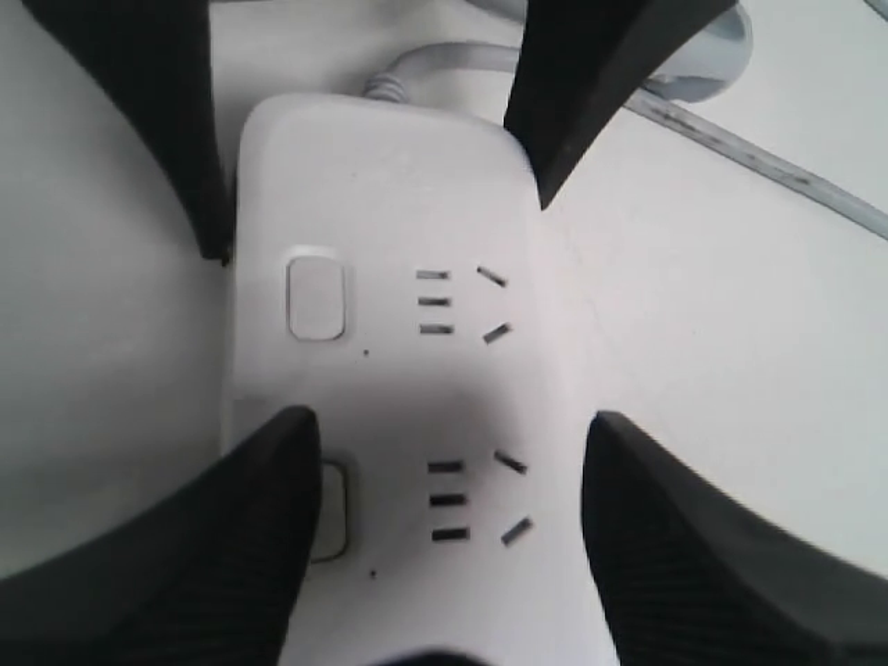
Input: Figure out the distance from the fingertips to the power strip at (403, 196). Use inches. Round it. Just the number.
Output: 3
